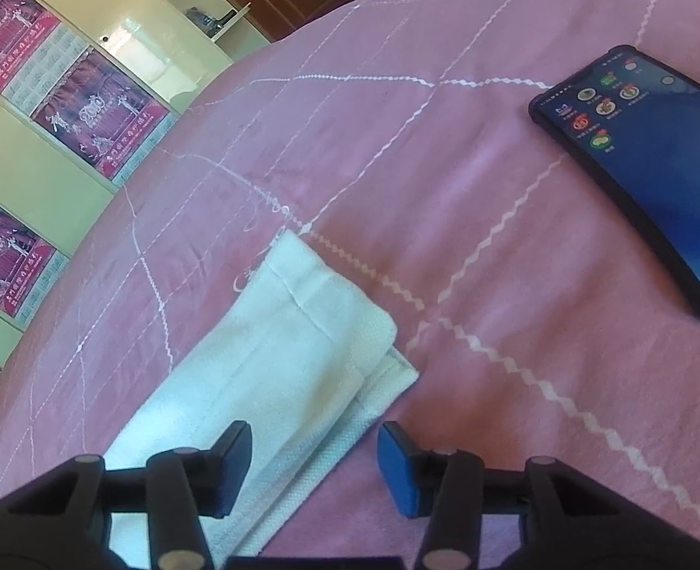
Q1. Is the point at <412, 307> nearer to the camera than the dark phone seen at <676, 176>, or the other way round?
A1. the dark phone seen at <676, 176>

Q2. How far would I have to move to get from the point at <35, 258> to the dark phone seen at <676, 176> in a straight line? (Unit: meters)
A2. ~2.052 meters

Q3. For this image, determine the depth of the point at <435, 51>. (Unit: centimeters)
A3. ~35.0 centimeters

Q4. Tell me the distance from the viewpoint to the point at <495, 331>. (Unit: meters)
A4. ~0.159 meters

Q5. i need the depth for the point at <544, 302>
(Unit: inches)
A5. ~6.0 inches

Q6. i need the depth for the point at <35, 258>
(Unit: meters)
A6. ~1.581 meters

